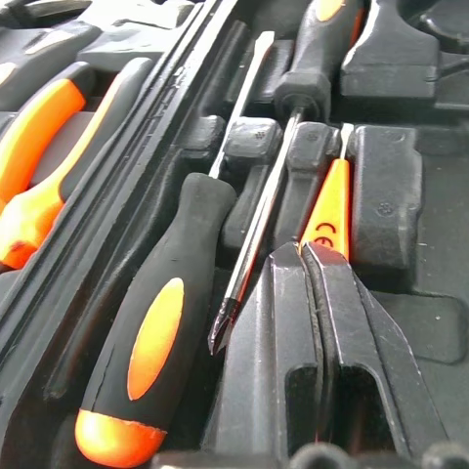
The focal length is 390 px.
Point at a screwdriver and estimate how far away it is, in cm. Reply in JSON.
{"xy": [138, 380], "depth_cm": 9.3}
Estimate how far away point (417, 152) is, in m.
0.119
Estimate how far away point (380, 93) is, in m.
0.145
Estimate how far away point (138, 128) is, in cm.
14.0
